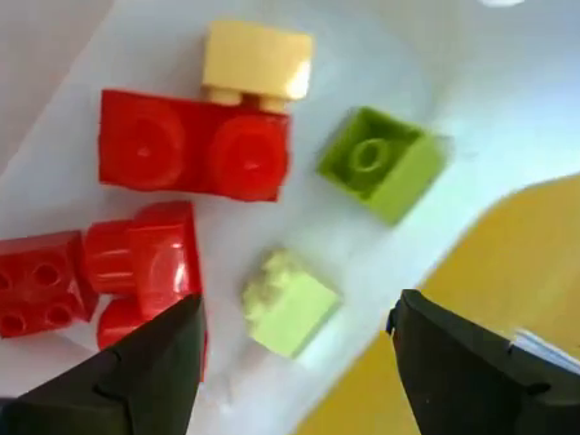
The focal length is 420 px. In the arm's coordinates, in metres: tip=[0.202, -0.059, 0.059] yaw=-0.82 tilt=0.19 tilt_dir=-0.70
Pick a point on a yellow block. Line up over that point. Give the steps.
Yellow block: pixel (256, 58)
Going straight down, the gripper lands at: (253, 230)
Offset right in the image ≈ -0.004 m
Offset up in the image ≈ 0.063 m
Image right, in the arm's axes = (cos(yaw), sin(yaw)) = (cos(-0.82), sin(-0.82)) = (0.682, -0.731)
Image up, in the arm's axes = (-sin(yaw), cos(yaw)) = (0.731, 0.682)
Move = offset right × image right + offset up × image up = -0.004 × (0.682, -0.731) + 0.063 × (0.731, 0.682) = (0.043, 0.046) m
Target = tip + move = (0.202, -0.059) + (0.043, 0.046) = (0.245, -0.013) m
Length of the move = √(0.043² + 0.046²) = 0.063 m
Lined up already (within 0.02 m)? 0.063 ≥ 0.02, so no
